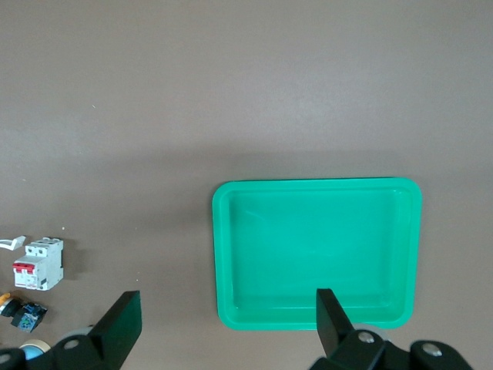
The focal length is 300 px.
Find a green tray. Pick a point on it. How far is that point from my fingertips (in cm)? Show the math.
Where the fingertips would meet: pixel (228, 294), depth ≈ 16.4 cm
Green tray: pixel (291, 238), depth ≈ 51.3 cm
Forward = object depth − fingertip depth = 51.3 − 16.4 = 34.9 cm
Right of the fingertips ≈ 8.5 cm
Down from the fingertips ≈ 3.0 cm
Straight-line distance = √(forward² + right² + down²) = √(34.9² + 8.5² + 3.0²) = 36.0 cm
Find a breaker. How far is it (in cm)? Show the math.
Location: (38, 270)
Edges: (37, 241), (38, 289)
Apparent span = √((38 − 37)² + (289 − 241)²) = 48 px
Real span ≈ 7.9 cm
Depth = focal length × real span ÷ apparent span = 300 × 7.9 ÷ 48 = 49.4 cm
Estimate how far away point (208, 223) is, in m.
0.512
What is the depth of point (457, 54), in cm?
45.0
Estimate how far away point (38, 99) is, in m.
0.482
